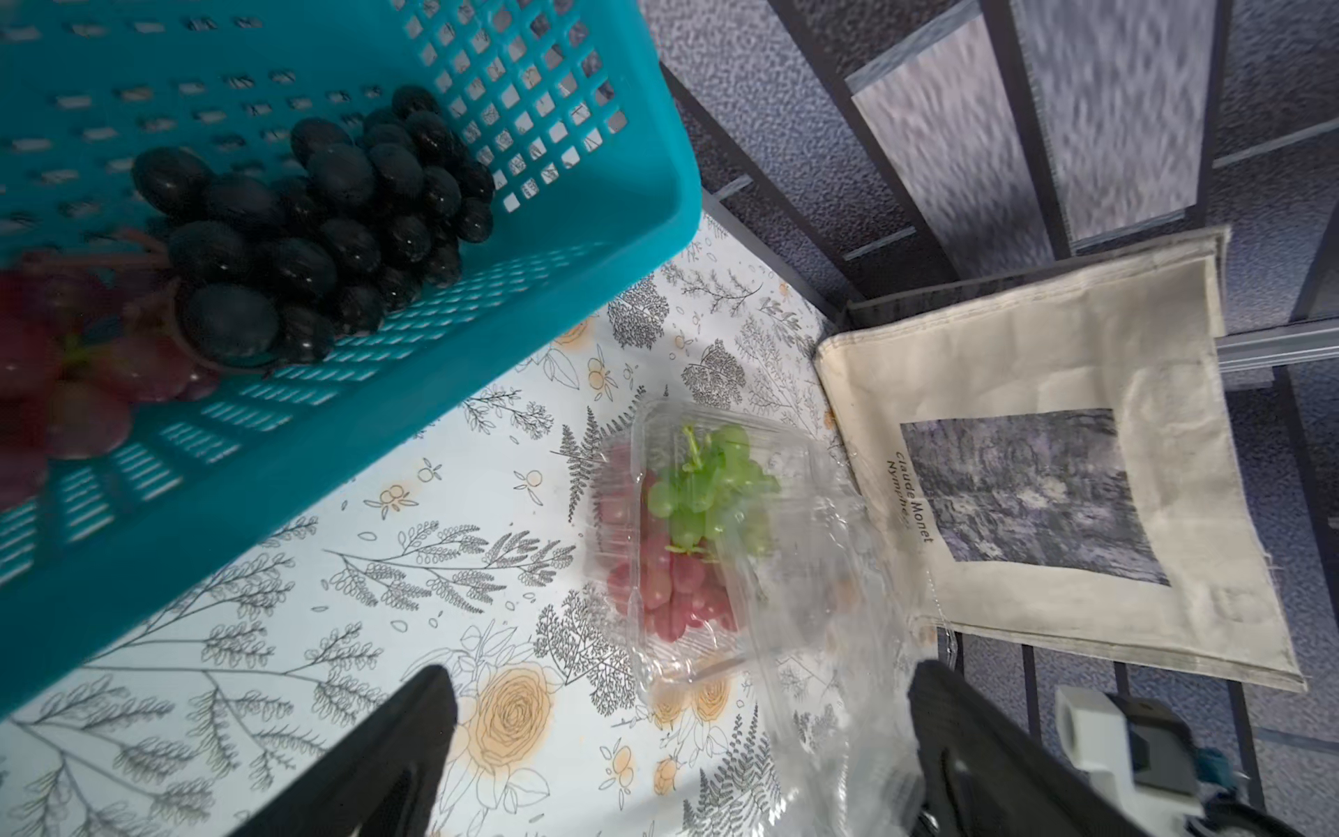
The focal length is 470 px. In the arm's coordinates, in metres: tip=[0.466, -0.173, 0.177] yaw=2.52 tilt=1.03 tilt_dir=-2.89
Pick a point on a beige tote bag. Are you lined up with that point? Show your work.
Beige tote bag: at (1029, 411)
Going straight down, the gripper lands at: (408, 611)
Error right in the image ≈ 0.384 m
Error up in the image ≈ 0.120 m
Image right, in the arm's axes = (cos(yaw), sin(yaw)) = (cos(2.52), sin(2.52)) = (-0.813, 0.582)
Image up, in the arm's axes = (-sin(yaw), cos(yaw)) = (-0.582, -0.813)
Move = error right * image right + error up * image up = 0.384 * (-0.813, 0.582) + 0.120 * (-0.582, -0.813) = (-0.382, 0.126) m
Goal = tip + move = (0.466, -0.173) + (-0.382, 0.126) = (0.084, -0.047) m
Length of the move = sqrt((-0.382)^2 + 0.126^2) = 0.402 m
Lined up (within 0.02 m)? 0.402 >= 0.02, so no
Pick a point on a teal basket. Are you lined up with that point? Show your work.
Teal basket: at (202, 77)
Going straight down, the gripper lands at: (408, 611)
Error right in the image ≈ -0.093 m
Error up in the image ≈ 0.176 m
Image right, in the arm's axes = (cos(yaw), sin(yaw)) = (cos(2.52), sin(2.52)) = (-0.813, 0.582)
Image up, in the arm's axes = (-sin(yaw), cos(yaw)) = (-0.582, -0.813)
Move = error right * image right + error up * image up = -0.093 * (-0.813, 0.582) + 0.176 * (-0.582, -0.813) = (-0.027, -0.197) m
Goal = tip + move = (0.466, -0.173) + (-0.027, -0.197) = (0.439, -0.370) m
Length of the move = sqrt((-0.027)^2 + (-0.197)^2) = 0.199 m
Lined up (within 0.02 m)? 0.199 >= 0.02, so no
